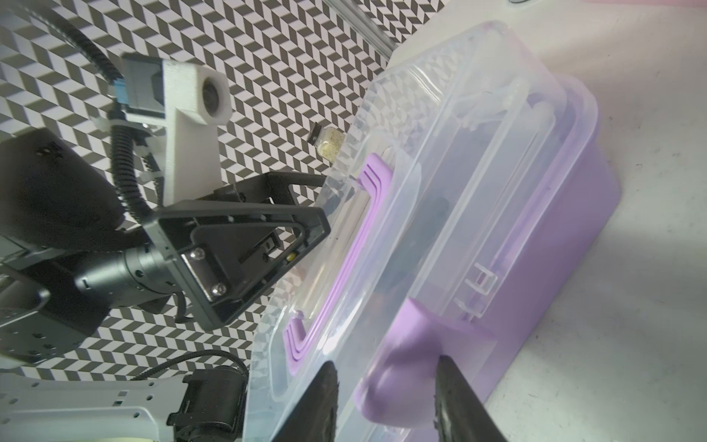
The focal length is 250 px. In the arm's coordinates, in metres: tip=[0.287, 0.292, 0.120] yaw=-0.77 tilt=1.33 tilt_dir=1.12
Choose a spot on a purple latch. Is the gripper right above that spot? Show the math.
Purple latch: pixel (405, 355)
Going straight down, the gripper lands at: (373, 369)
Offset right in the image ≈ 0.014 m
Offset up in the image ≈ 0.003 m
Image right, in the arm's axes = (cos(yaw), sin(yaw)) = (cos(-0.77), sin(-0.77)) = (0.718, -0.696)
Image up, in the arm's axes = (-sin(yaw), cos(yaw)) = (0.696, 0.718)
Move = offset right * image right + offset up * image up = 0.014 * (0.718, -0.696) + 0.003 * (0.696, 0.718) = (0.012, -0.008) m
New position = tip + move = (0.287, 0.292) + (0.012, -0.008) = (0.299, 0.284) m
Distance to move = sqrt(0.012^2 + (-0.008)^2) = 0.014 m
Lined up (within 0.02 m)? 0.014 < 0.02, so yes
